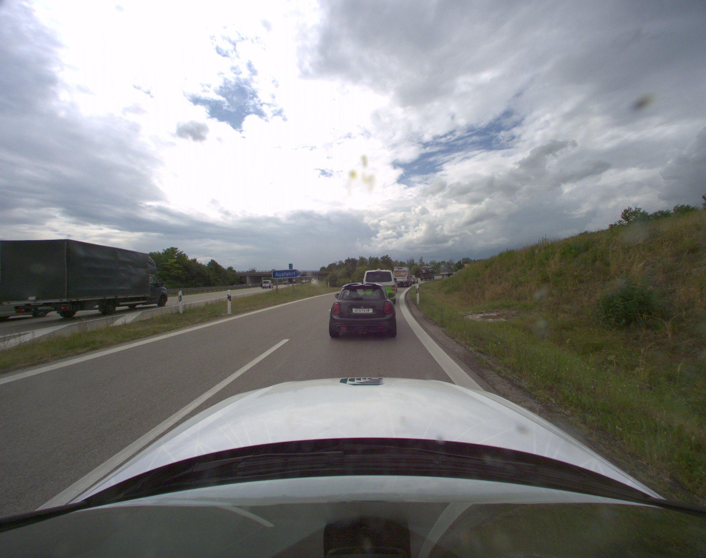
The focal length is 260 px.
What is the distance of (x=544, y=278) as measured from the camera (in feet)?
36.2

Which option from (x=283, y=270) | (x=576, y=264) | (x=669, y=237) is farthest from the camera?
(x=283, y=270)

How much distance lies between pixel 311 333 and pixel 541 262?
11.4 m

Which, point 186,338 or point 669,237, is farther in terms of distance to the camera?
point 669,237

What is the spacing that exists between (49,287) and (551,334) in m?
16.9

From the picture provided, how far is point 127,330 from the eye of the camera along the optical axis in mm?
8017

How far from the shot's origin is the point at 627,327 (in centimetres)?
615

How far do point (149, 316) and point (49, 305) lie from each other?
3.11m

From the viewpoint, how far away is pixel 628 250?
28.8ft

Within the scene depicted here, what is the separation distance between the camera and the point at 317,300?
18.1 metres

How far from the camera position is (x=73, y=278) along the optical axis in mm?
11006

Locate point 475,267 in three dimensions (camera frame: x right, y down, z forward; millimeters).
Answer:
(11293, -982, 25435)

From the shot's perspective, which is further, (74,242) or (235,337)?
(74,242)

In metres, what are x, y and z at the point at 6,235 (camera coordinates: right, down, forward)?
(-12.05, -1.42, 9.05)

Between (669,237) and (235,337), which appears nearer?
(235,337)

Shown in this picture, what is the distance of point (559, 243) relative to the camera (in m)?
15.3

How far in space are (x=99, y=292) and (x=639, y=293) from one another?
19507 millimetres

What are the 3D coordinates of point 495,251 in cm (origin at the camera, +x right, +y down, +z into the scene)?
(1256, -235, 2409)

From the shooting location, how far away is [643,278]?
7.33m

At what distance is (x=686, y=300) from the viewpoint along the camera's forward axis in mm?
5689

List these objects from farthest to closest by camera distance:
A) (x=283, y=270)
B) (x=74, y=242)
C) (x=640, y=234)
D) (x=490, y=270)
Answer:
(x=283, y=270), (x=490, y=270), (x=74, y=242), (x=640, y=234)

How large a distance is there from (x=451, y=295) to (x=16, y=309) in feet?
72.4

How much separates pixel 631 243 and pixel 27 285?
20739 millimetres
